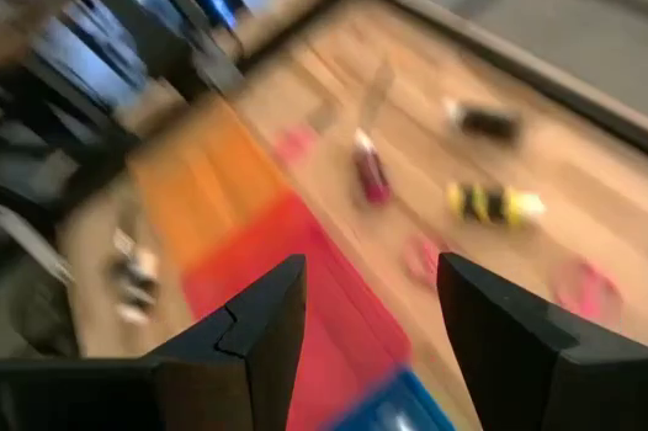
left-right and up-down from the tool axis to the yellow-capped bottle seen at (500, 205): 6 inches right and 4 inches down.
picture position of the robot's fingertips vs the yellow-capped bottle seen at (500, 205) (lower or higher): Lower.
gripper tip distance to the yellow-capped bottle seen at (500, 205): 15 inches.
